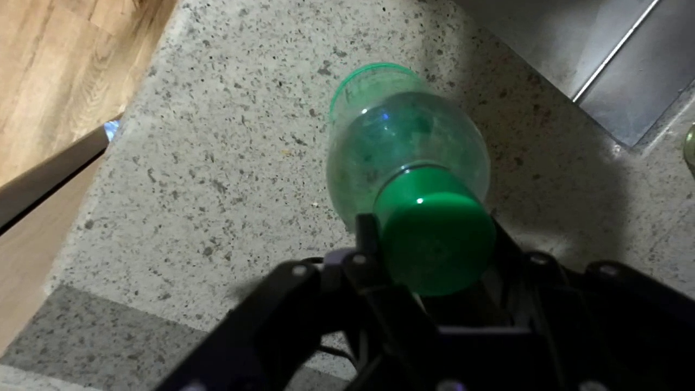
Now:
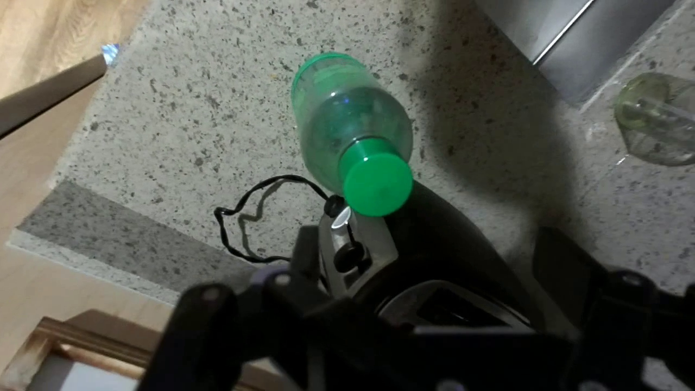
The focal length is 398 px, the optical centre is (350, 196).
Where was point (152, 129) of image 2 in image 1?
[154, 221]
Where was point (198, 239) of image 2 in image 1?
hidden
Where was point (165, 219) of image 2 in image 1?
[174, 315]
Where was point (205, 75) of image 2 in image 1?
[208, 158]
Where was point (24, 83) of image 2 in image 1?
[41, 151]
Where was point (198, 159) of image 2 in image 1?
[207, 249]
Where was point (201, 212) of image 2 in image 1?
[214, 304]
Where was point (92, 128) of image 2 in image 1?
[87, 227]
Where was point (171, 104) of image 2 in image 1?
[173, 193]
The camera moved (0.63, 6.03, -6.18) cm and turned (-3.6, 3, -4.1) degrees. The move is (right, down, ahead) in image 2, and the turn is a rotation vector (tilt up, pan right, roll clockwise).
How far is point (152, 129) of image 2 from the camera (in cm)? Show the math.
Match in image 1: (154, 221)
Lens distortion: small
Corrected for the turn = (154, 221) rotated by (3.6, -3, 4.1) degrees = (127, 181)
Parallax in y = 181 - 129 = 52 px
Pixels from centre = 181 - 196 = -15 px
Depth = (focal length * move down - pixels from centre * move ahead) / parallax = (398 * 6.03 - (-15) * (-6.18)) / 52 = (2399.94 - 92.7) / 52 = 2307.24 / 52 = 44.4 cm
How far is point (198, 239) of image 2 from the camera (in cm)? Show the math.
Match in image 1: hidden, so can't triangulate
Estimated depth ≈ 52.1 cm
